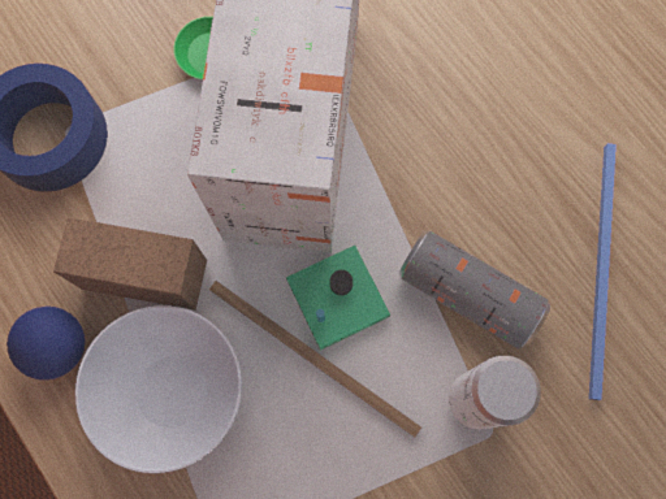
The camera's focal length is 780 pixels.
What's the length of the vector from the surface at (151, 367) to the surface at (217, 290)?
9.4 cm
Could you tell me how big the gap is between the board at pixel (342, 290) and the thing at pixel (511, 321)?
2.4 cm
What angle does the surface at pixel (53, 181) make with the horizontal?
90 degrees
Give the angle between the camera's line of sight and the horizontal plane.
76 degrees
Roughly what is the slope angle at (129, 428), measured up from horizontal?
38 degrees
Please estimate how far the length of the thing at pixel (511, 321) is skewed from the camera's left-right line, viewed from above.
32 degrees
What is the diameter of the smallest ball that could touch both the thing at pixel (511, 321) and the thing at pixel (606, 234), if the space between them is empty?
5.1 cm
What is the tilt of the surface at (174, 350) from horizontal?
30 degrees
